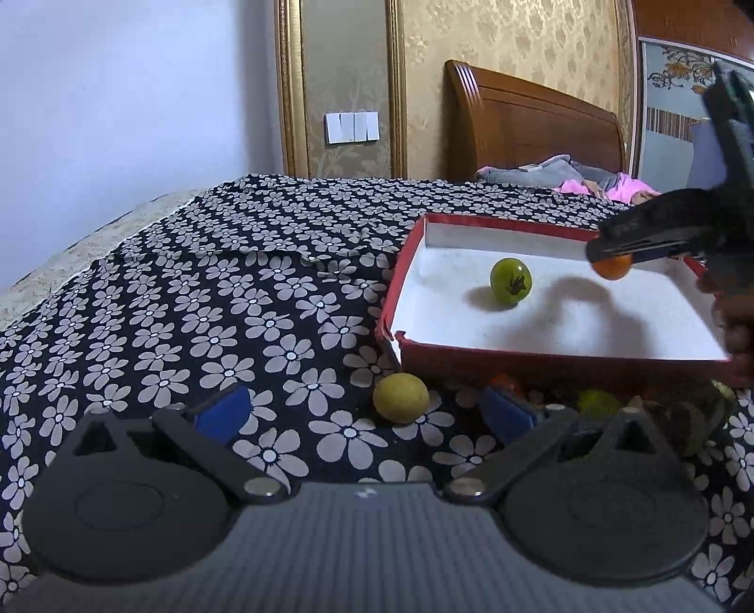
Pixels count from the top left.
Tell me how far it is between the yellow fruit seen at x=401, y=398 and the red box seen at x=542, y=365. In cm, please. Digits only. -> 7.7
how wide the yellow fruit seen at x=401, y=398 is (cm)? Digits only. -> 2.7
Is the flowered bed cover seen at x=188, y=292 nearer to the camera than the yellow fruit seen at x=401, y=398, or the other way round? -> yellow fruit
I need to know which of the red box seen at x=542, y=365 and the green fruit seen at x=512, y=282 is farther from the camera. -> green fruit
